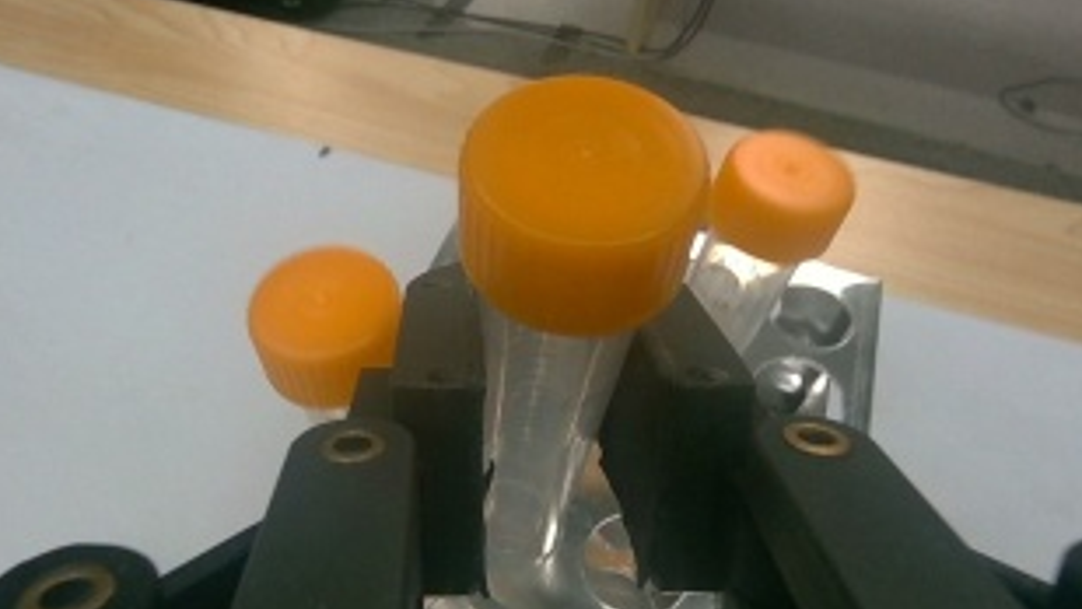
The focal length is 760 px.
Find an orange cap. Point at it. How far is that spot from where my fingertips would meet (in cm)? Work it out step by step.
Where the fingertips would meet: pixel (546, 380), depth: about 11.2 cm
Orange cap: pixel (583, 152), depth: about 5.8 cm
Forward = object depth - fingertip depth = 5.8 - 11.2 = -5.4 cm
Right of the fingertips: about -0.1 cm
Down from the fingertips: about -2.1 cm
Straight-line distance = sqrt(forward^2 + right^2 + down^2) = sqrt((-5.4)^2 + (-0.1)^2 + (-2.1)^2) = 5.8 cm
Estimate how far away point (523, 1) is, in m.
1.656
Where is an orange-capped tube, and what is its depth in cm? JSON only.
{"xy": [782, 187], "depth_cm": 11.7}
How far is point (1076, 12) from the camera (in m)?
1.655
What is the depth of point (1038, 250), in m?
0.311
